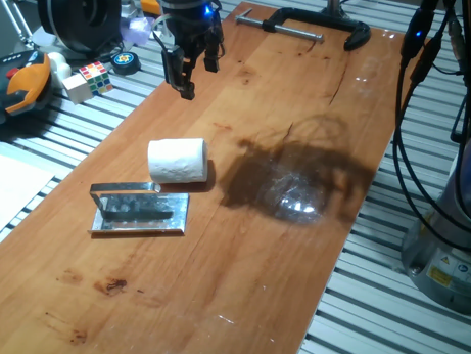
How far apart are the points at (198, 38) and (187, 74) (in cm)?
6.1
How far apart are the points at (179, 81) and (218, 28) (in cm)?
13.1
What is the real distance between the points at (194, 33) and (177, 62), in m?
0.05
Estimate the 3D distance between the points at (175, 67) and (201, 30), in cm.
7.0
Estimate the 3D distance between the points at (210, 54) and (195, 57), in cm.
7.9
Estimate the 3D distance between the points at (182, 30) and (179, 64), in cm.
5.2
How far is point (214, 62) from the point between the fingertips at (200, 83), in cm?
4.6
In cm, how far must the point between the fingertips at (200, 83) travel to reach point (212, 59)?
4.8
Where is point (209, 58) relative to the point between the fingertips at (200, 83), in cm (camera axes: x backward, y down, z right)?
-0.8, -4.6, 1.5
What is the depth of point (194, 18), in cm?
70.7
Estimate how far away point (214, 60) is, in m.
0.84
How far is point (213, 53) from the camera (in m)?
0.83
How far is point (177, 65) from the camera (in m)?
0.73
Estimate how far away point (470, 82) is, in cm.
51.3
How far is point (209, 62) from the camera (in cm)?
85.2
